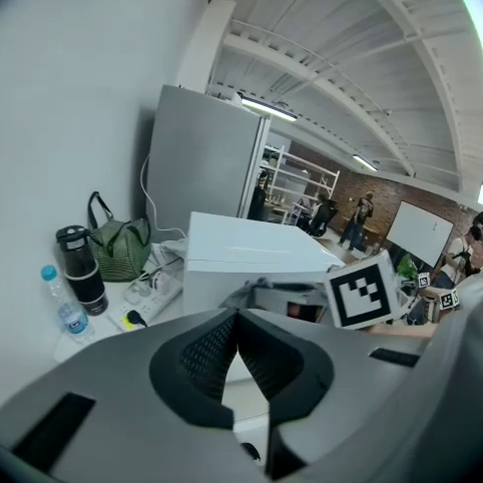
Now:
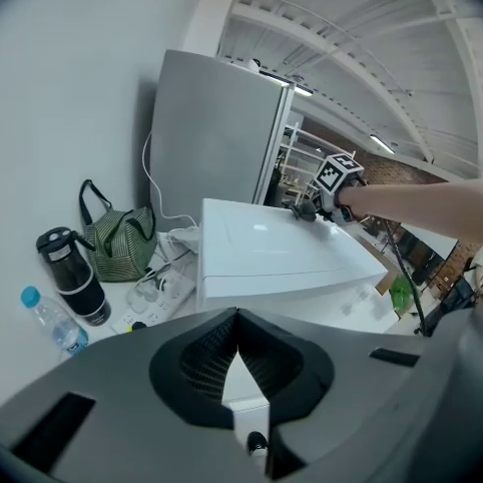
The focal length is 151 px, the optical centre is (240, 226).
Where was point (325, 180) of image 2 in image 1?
moved
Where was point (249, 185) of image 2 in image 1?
[232, 204]
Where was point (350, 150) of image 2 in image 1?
[334, 170]
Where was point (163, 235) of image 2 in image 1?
[156, 246]
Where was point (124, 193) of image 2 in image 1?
[123, 209]
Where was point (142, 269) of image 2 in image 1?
[138, 270]
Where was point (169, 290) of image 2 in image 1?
[161, 287]
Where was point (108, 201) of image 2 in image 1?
[110, 212]
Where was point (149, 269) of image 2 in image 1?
[144, 271]
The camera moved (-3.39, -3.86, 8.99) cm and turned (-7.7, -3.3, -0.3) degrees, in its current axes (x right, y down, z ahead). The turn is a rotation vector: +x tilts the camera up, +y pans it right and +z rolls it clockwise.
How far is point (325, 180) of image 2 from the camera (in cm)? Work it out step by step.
Same point in image 1: it moved, so can't triangulate
Estimated depth: about 31.0 cm
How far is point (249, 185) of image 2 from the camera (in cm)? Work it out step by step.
Same point in image 1: (232, 204)
Lens distortion: small
Without the rotation = (232, 204) rotated by (7.7, 3.3, 0.3) degrees = (241, 183)
Parallax in x = 241 - 249 = -8 px, too small to triangulate
Estimated depth: about 71.7 cm
